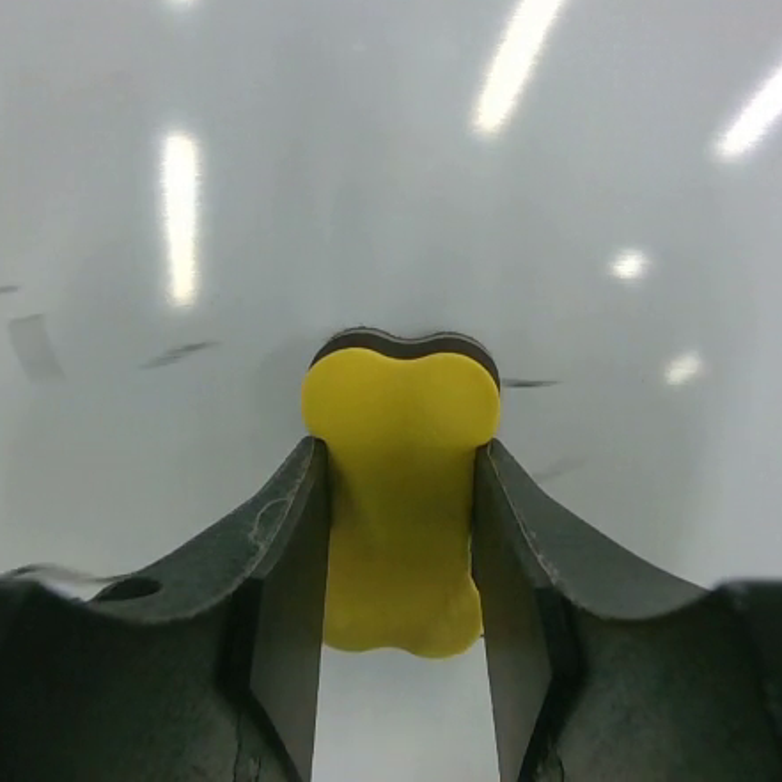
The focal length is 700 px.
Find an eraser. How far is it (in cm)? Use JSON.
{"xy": [401, 396], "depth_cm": 13.4}
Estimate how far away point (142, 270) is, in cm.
13.9
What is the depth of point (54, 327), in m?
0.143
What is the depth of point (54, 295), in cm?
14.1
